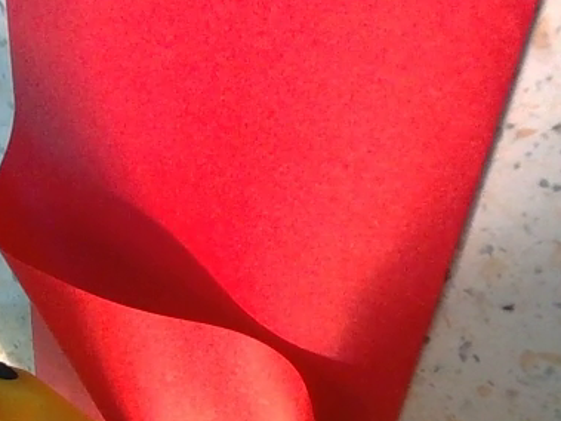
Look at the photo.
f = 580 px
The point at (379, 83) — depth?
Approximately 7.1cm.
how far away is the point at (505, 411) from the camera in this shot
Approximately 7.1cm.
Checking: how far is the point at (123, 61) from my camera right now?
Approximately 9.7cm.
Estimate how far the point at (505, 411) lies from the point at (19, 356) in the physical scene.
Approximately 13.0cm.
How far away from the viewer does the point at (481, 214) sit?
Approximately 6.7cm.
